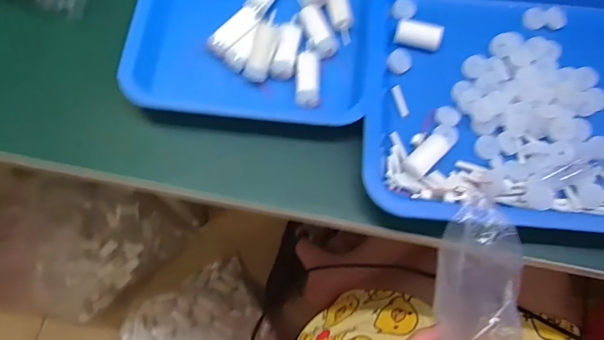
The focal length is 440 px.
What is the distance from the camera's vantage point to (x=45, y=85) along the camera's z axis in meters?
0.45

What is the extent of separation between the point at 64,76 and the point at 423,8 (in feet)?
1.19

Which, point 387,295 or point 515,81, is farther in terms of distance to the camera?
point 387,295

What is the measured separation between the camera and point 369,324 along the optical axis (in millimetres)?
525

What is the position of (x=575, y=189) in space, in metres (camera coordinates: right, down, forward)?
(0.231, 0.016, 0.364)

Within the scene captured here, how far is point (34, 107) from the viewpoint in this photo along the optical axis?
44.7 cm

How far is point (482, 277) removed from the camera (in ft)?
1.37

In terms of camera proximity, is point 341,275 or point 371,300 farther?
point 341,275

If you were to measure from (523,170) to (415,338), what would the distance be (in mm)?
166

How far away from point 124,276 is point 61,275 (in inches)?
5.03

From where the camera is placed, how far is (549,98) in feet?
1.26

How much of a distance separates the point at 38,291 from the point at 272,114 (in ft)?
2.94

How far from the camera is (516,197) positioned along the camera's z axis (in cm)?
36.0

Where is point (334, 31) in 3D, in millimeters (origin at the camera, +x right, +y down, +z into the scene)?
(31, -129, 419)

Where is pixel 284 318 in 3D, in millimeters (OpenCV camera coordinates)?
(-41, 361, 1058)

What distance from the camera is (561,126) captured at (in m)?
0.37

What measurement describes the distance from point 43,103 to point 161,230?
64.5cm

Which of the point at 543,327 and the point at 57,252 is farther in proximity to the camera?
the point at 57,252

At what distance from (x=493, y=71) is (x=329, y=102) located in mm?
151

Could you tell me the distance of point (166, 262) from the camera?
1073 millimetres

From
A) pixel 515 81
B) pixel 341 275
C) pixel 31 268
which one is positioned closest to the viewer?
pixel 515 81

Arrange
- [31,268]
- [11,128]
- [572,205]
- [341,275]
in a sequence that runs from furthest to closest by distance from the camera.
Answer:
[31,268] > [341,275] > [11,128] > [572,205]

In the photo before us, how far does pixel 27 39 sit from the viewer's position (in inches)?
17.81
